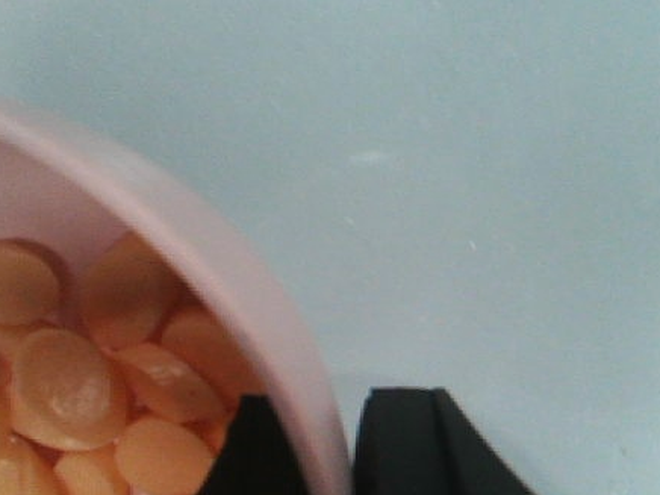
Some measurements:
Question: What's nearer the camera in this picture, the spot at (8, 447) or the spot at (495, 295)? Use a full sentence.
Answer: Between the spot at (8, 447) and the spot at (495, 295), the lens is nearest to the spot at (8, 447).

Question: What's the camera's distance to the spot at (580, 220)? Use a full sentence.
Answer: Along the camera's viewing axis, the spot at (580, 220) is 19.7 centimetres out.

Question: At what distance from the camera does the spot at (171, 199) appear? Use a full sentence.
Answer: The range from the camera to the spot at (171, 199) is 18.0 centimetres.

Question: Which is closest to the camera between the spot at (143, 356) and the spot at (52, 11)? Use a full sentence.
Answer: The spot at (143, 356) and the spot at (52, 11) differ in depth, and the closer of them is the spot at (143, 356).

